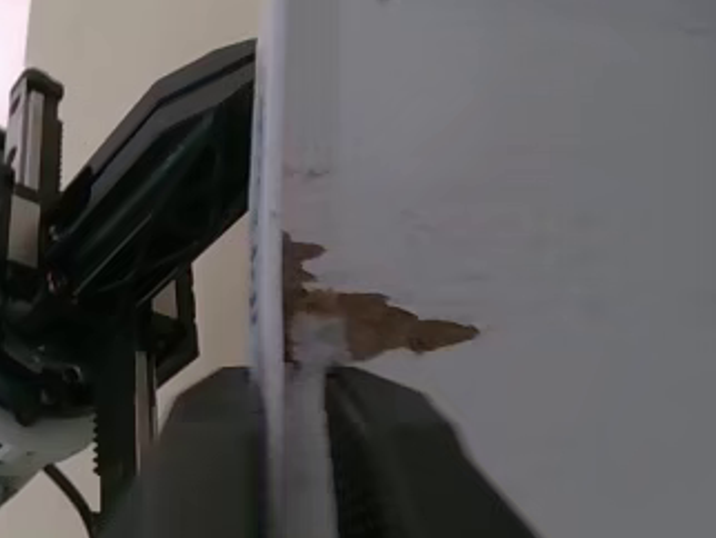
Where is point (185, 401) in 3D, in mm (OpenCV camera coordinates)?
(-17, 13, 83)

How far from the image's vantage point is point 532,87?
5.33 inches

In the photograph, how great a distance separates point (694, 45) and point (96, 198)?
0.366 ft

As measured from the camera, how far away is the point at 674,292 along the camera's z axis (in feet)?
0.459

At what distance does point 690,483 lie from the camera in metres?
0.133

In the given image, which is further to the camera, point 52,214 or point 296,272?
point 52,214

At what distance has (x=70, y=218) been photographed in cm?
18.6

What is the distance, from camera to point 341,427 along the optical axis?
8.2cm

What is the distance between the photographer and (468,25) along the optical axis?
0.132m

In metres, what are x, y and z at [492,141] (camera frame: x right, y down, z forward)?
(0.019, -0.018, 0.131)

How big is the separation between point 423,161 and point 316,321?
0.097 feet

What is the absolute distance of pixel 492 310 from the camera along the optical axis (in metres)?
0.124

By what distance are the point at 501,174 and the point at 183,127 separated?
2.61 inches

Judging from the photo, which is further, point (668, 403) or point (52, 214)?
point (52, 214)

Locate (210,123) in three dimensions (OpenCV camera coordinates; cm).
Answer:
(-2.8, -2.8, 16.5)

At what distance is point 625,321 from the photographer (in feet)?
0.445

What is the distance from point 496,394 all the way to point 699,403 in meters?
0.034

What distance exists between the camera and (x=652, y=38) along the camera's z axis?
14.6 cm

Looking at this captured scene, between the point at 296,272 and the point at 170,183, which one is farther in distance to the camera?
the point at 170,183

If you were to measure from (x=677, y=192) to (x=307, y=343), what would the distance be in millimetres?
67

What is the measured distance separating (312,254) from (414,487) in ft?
0.152
